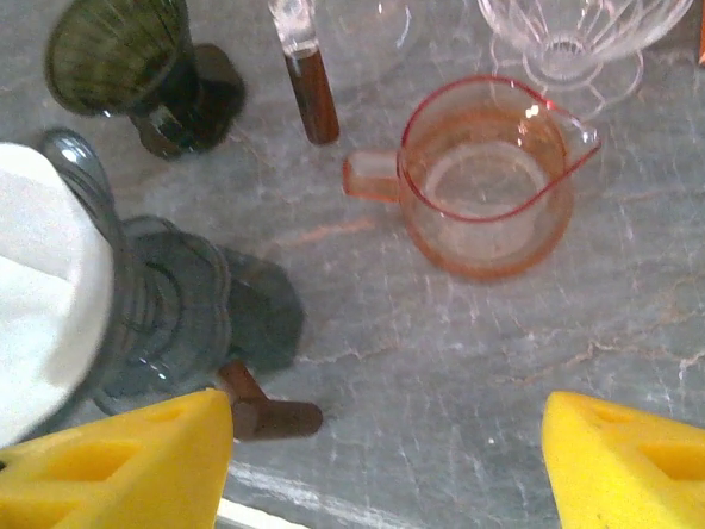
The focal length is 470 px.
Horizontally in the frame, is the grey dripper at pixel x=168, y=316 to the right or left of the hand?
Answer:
left
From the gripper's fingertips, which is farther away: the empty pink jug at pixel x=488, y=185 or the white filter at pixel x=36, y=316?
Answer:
empty pink jug
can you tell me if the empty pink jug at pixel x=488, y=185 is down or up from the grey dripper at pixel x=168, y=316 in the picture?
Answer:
up
